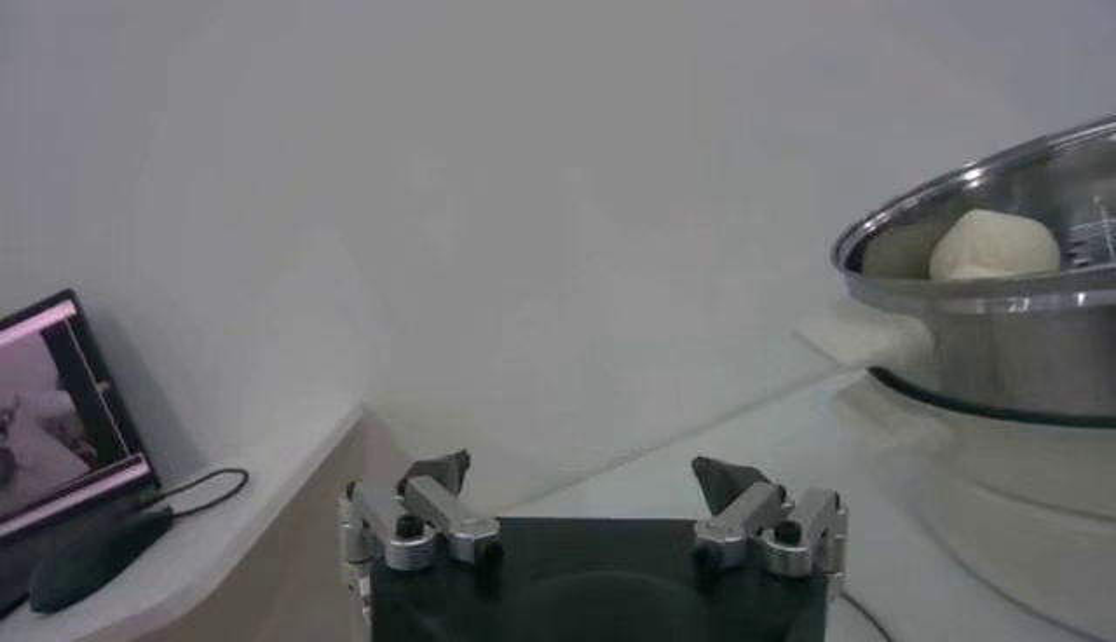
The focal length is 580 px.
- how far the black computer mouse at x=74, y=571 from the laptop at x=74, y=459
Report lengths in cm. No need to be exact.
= 29
